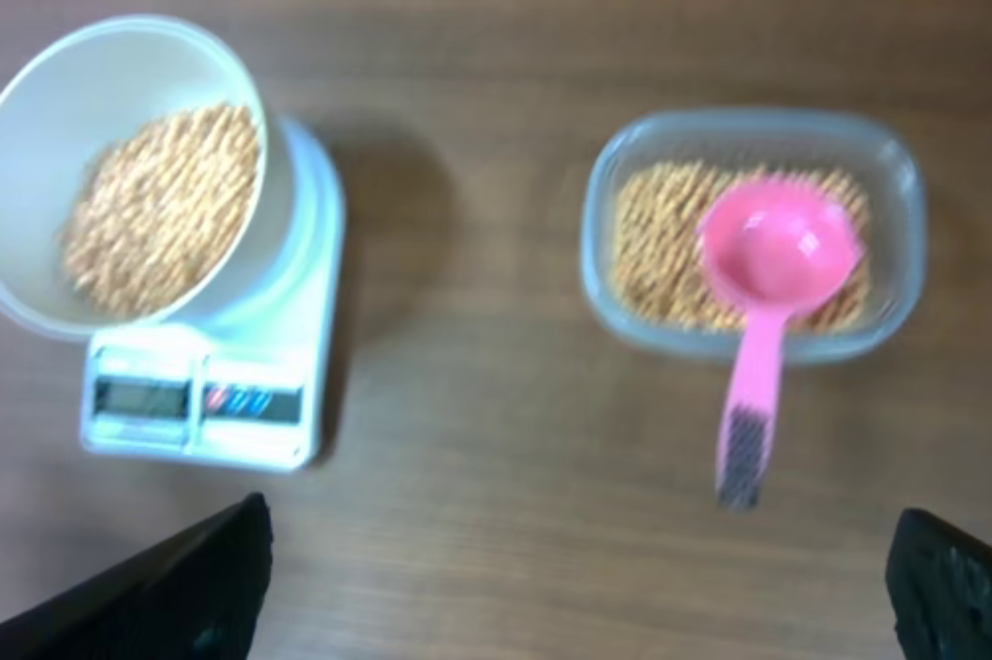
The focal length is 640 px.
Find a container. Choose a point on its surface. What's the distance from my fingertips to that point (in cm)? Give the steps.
Where the fingertips would meet: pixel (580, 538), depth ≈ 9.5 cm
Container: pixel (135, 68), depth ≈ 35.6 cm
Forward = object depth - fingertip depth = 35.6 - 9.5 = 26.1 cm
Right of the fingertips ≈ -25.1 cm
Down from the fingertips ≈ -16.7 cm
Distance = √(forward² + right² + down²) = √(26.1² + (-25.1)² + (-16.7)²) = 39.9 cm
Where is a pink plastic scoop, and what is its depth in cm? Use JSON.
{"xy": [779, 244], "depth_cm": 33.3}
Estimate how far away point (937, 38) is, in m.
0.390
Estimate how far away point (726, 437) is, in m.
0.281
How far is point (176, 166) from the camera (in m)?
0.368
